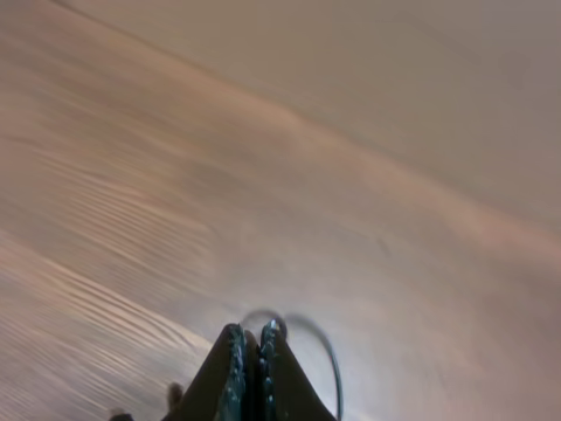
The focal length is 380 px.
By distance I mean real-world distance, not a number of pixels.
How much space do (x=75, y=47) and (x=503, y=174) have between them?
2.211 feet

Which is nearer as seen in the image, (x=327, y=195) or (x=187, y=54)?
(x=327, y=195)

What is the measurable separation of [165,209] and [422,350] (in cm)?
34.9

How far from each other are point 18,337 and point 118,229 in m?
0.146

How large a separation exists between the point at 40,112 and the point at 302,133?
0.368 metres

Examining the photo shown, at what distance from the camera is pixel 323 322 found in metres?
0.440

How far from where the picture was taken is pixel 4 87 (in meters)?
0.498

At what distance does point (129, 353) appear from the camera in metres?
0.372

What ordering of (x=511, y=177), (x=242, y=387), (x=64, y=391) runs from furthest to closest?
(x=511, y=177)
(x=64, y=391)
(x=242, y=387)

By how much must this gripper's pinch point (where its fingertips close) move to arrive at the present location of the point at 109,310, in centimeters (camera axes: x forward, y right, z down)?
(29.2, -17.3, 7.1)

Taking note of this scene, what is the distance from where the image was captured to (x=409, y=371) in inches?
17.15

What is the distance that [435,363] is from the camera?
17.65 inches

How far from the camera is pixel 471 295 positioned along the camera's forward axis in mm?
509

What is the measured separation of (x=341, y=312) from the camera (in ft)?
1.482

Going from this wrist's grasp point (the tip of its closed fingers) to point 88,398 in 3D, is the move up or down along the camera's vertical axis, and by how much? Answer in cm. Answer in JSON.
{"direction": "down", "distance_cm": 14.2}

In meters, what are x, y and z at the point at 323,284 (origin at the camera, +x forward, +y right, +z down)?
(0.464, 0.051, 0.090)

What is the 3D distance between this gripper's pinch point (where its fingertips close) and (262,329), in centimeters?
33.7

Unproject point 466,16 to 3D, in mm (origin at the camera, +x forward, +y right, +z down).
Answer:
(437, 209, -218)

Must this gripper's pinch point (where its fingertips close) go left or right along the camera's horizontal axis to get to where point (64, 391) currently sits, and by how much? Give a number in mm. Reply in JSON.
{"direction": "left", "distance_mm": 196}

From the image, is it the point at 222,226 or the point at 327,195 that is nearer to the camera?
the point at 222,226

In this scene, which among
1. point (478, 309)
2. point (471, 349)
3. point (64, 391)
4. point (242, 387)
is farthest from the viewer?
point (478, 309)

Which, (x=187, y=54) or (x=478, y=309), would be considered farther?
(x=187, y=54)

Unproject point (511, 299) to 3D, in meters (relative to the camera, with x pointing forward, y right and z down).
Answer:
(0.520, 0.306, 0.119)

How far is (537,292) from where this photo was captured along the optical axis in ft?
1.764

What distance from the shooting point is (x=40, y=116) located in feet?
1.603

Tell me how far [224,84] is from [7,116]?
308mm

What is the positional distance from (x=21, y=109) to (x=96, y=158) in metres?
0.130
